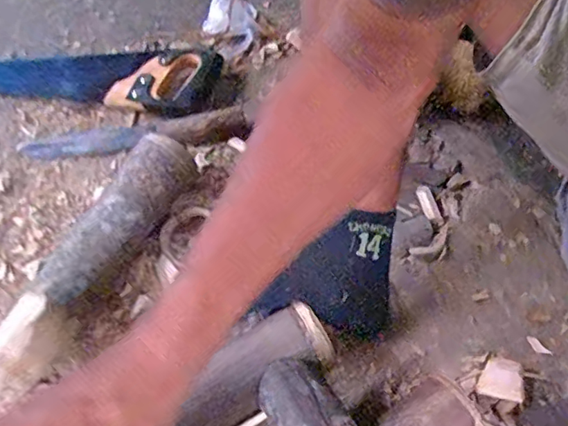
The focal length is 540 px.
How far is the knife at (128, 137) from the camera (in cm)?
73.6
